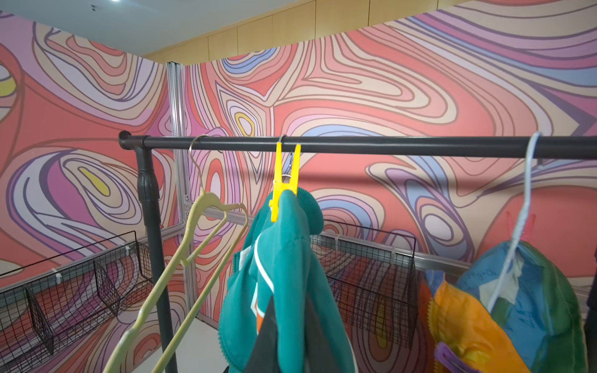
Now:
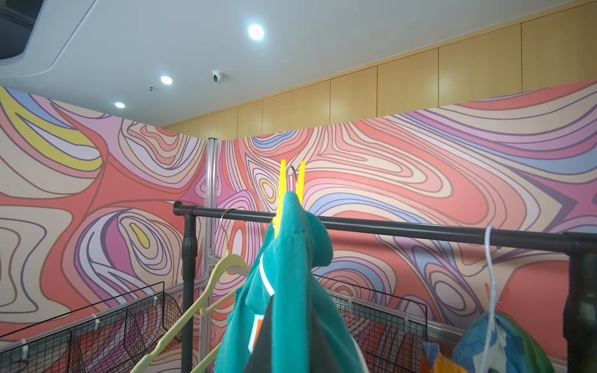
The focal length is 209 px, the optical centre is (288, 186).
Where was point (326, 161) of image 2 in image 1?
[312, 86]
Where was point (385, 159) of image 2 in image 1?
[382, 80]
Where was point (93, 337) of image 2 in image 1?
[58, 291]
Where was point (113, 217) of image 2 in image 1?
[52, 160]
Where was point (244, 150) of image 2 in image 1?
[214, 77]
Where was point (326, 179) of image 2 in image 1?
[312, 109]
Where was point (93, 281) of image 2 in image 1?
[43, 234]
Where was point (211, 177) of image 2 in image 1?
[177, 113]
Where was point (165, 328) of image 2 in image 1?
[144, 276]
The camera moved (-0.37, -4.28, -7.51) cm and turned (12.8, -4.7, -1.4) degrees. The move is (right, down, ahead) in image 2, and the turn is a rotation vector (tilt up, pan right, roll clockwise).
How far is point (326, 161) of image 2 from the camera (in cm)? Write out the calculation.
Same point in image 1: (312, 86)
Lens distortion: small, but non-square pixels can throw off triangulation
Depth by eye ≈ 67.0 cm
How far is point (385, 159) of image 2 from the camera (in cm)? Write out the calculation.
Same point in image 1: (382, 80)
Lens distortion: small, but non-square pixels can throw off triangulation
Depth by eye ≈ 57.6 cm
